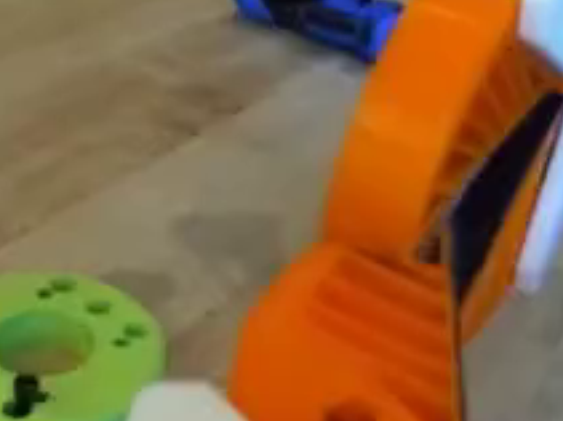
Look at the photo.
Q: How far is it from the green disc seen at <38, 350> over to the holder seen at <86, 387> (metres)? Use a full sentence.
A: The Euclidean distance from the green disc seen at <38, 350> to the holder seen at <86, 387> measures 0.038 meters.
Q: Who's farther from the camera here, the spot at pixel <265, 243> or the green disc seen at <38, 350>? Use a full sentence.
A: When the spot at pixel <265, 243> and the green disc seen at <38, 350> are compared by camera distance, the farther is the spot at pixel <265, 243>.
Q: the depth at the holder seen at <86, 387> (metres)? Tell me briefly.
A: The holder seen at <86, 387> sits 0.353 meters from the camera.
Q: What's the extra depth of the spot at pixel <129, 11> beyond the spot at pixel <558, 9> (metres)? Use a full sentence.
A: Subtracting the depth of the spot at pixel <558, 9> from that of the spot at pixel <129, 11> gives 0.483 meters.
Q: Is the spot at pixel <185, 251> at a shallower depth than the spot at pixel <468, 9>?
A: no
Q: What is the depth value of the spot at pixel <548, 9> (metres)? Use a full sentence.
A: The depth at the spot at pixel <548, 9> is 0.178 meters.
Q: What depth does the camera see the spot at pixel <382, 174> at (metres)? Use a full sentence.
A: From where the picture was taken, the spot at pixel <382, 174> is about 0.151 meters away.
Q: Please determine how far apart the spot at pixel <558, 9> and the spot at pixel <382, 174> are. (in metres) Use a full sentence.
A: Going straight from the spot at pixel <558, 9> to the spot at pixel <382, 174> covers 0.061 meters.
